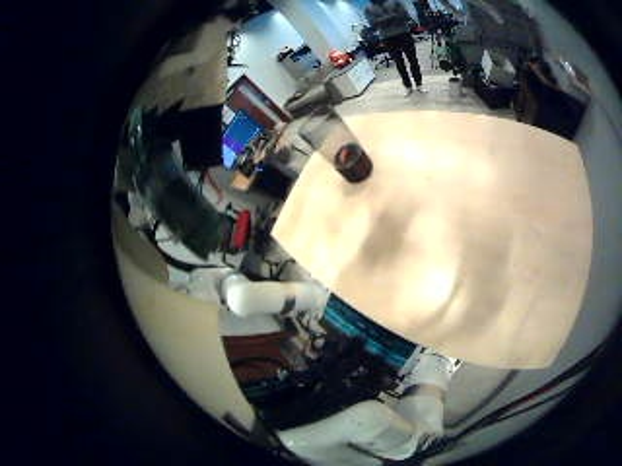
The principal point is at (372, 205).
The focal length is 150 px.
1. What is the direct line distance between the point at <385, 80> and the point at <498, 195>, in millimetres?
3078 mm
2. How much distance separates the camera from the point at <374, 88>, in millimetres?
About 2270 mm from the camera.
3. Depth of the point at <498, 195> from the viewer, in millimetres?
Close to 309 mm.
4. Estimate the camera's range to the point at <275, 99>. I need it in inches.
Looks like 104.3 in.
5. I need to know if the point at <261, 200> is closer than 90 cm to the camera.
no
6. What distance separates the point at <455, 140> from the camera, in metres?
The depth is 0.420 m.
